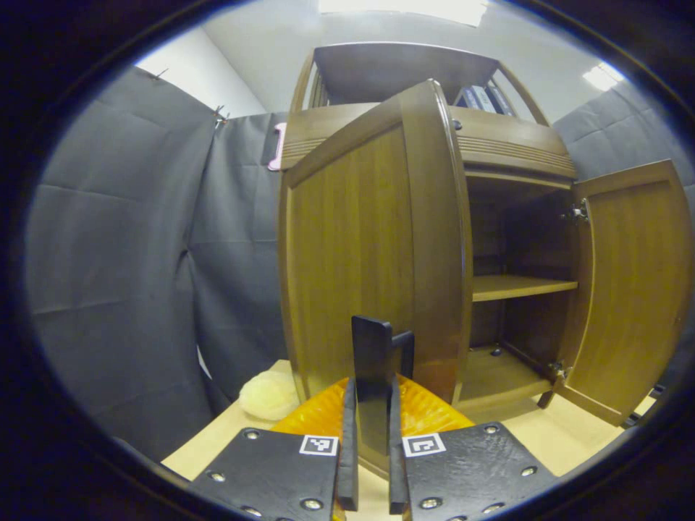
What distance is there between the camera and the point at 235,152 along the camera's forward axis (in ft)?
2.507

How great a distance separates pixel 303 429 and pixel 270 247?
742 mm

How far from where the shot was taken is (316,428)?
0.068 meters

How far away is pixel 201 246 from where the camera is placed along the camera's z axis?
0.690 m

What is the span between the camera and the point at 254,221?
2.442 feet

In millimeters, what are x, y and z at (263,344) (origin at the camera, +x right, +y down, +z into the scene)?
(-305, 338, 743)

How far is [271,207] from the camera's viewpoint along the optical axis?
2.496ft

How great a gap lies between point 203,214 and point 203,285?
0.281 meters

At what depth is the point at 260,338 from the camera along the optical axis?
2.429 ft

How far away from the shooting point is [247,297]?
2.402 feet

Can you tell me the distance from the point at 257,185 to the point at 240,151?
219 mm

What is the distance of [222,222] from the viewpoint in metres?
0.715

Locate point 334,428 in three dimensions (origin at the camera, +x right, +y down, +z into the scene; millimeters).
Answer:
(-7, 75, 69)

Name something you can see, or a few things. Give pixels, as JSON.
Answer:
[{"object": "shared cabinet", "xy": [411, 239]}]
